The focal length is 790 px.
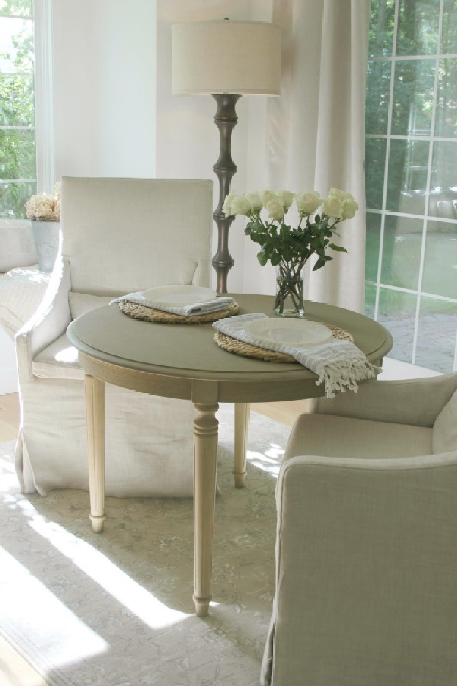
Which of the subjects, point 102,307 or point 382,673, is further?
point 102,307

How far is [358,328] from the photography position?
231 cm

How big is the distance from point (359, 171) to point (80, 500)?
6.24ft

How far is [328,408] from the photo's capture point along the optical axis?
7.23 feet

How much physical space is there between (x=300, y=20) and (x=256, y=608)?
2.71 meters

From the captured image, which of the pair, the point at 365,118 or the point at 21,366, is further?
the point at 365,118

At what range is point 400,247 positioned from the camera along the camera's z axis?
3.66m

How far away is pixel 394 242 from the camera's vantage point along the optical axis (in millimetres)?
3678

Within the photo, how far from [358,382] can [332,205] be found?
1.64 ft

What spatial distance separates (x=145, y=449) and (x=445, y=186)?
5.77 feet

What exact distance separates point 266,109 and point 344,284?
40.6 inches

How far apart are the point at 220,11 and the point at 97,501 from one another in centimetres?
262

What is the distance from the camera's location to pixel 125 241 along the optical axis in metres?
2.97

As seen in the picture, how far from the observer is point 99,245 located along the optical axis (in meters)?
2.98

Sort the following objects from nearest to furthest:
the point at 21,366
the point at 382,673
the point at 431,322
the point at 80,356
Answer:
1. the point at 382,673
2. the point at 80,356
3. the point at 21,366
4. the point at 431,322

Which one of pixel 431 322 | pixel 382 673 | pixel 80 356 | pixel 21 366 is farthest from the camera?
pixel 431 322

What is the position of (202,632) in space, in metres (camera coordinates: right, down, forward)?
(-0.07, 0.75, 2.04)

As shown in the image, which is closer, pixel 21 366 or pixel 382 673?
pixel 382 673

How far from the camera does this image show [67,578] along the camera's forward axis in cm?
228

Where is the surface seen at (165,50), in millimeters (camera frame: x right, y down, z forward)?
(-302, -1398, 3768)

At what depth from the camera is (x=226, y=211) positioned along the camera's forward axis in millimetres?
2299

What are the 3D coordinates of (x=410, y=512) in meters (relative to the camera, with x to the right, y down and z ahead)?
(0.36, 0.34, 1.58)

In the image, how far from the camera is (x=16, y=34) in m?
4.00
